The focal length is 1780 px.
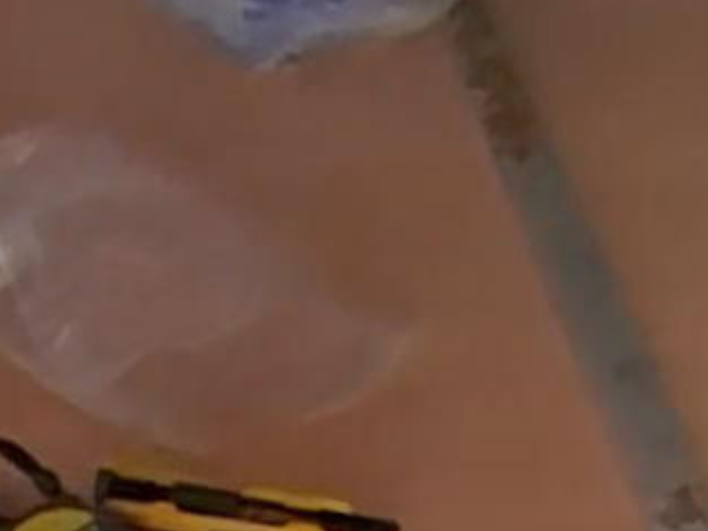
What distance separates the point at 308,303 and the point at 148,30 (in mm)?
450

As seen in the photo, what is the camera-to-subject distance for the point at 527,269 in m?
1.00

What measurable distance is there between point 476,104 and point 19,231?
334 millimetres

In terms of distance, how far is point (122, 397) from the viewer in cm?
87.8

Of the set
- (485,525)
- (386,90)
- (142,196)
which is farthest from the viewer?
(386,90)

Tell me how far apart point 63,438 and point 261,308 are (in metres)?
0.12

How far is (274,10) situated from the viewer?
118.1 cm

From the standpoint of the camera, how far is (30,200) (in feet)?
3.12

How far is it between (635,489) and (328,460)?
156 millimetres

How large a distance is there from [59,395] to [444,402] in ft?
0.66

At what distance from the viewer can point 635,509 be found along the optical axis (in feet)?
2.84

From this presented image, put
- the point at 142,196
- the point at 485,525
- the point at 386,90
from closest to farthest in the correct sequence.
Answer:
the point at 485,525, the point at 142,196, the point at 386,90

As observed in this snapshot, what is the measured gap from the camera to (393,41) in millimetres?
1167

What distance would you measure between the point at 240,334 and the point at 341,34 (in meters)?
0.39

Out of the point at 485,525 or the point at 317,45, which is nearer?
the point at 485,525

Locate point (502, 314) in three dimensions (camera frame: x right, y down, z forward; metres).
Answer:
(0.084, 0.028, 1.001)

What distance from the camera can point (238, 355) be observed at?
0.85 meters

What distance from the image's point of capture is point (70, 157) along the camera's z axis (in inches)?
39.13

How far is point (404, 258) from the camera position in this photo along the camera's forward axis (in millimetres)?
1006

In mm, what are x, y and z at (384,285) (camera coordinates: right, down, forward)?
(17, 11, 1005)

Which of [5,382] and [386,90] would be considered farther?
[386,90]

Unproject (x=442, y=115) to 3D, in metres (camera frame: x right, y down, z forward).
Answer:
(0.054, -0.091, 1.093)

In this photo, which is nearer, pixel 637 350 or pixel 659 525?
pixel 659 525
